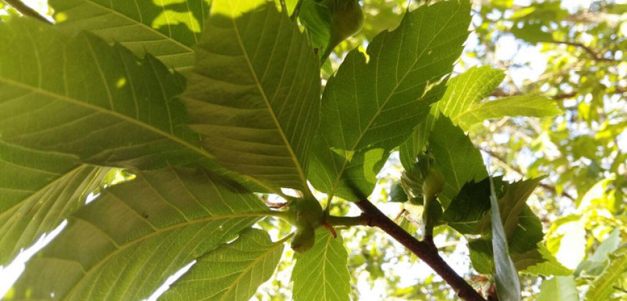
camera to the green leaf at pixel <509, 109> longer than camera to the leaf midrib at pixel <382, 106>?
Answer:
yes
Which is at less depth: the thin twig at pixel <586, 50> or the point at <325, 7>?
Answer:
point at <325, 7>
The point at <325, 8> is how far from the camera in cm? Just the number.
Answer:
31.1
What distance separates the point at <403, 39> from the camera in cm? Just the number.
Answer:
30.0
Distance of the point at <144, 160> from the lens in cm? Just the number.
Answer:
27.7
